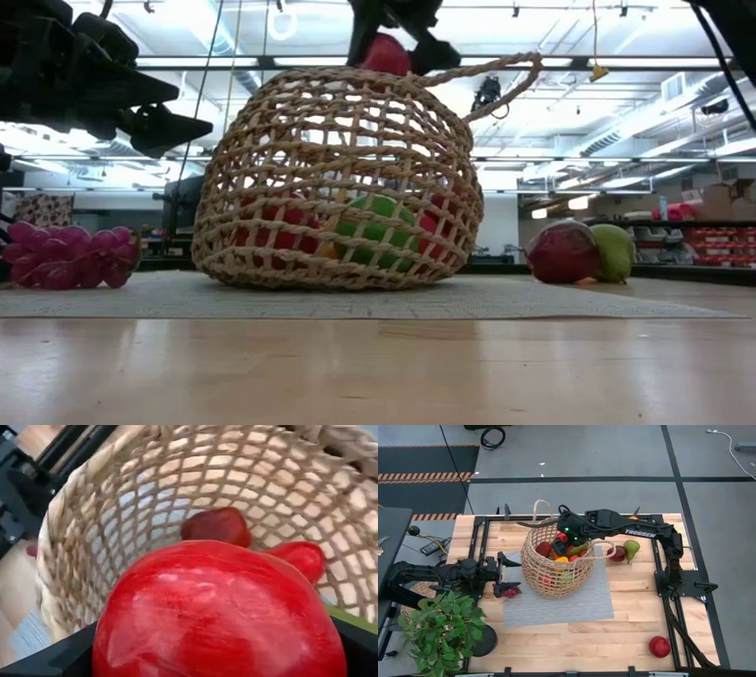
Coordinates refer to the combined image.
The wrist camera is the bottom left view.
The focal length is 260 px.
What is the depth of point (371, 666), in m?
0.068
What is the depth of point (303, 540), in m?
0.319
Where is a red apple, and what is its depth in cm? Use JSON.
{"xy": [220, 626], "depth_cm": 6.3}
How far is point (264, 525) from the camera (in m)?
0.344
